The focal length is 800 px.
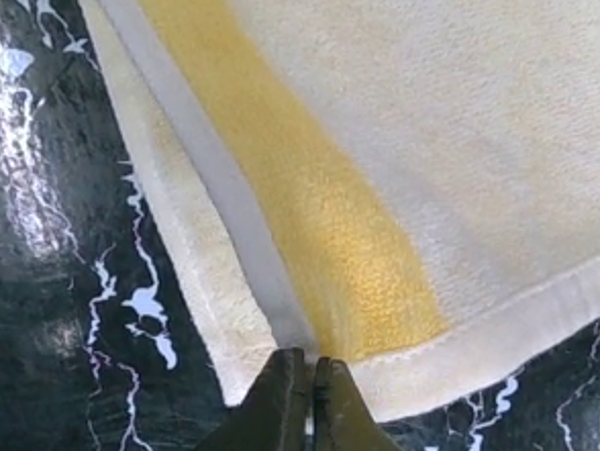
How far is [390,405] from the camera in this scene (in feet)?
0.64

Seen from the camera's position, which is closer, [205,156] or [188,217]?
[205,156]

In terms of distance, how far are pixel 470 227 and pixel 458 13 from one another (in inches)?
2.09

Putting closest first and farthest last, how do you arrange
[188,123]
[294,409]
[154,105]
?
[294,409], [188,123], [154,105]

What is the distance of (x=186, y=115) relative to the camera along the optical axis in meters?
0.17

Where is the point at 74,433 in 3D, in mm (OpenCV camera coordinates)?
(-66, 61, 231)

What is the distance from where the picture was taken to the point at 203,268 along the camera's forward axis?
0.696 feet

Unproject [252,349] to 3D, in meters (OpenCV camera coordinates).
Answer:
(-0.013, 0.035, 0.221)

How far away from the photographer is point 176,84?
16.9 centimetres

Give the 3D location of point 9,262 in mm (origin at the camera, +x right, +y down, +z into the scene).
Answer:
(-75, 10, 208)

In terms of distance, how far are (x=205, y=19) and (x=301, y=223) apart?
5.0 cm

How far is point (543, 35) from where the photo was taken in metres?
0.19

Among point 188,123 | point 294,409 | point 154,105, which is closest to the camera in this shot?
point 294,409

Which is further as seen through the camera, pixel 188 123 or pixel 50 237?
pixel 50 237

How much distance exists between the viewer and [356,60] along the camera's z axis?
18.9cm

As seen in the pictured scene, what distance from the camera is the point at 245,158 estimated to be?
17.7cm

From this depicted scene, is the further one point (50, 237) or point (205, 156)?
point (50, 237)

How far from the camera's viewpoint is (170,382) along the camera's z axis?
22.8 centimetres

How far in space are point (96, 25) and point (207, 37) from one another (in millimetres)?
28

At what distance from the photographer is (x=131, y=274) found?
0.21 meters

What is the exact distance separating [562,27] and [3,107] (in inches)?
5.35

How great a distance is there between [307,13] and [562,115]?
7.0 centimetres

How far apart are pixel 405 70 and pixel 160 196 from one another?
0.07 m
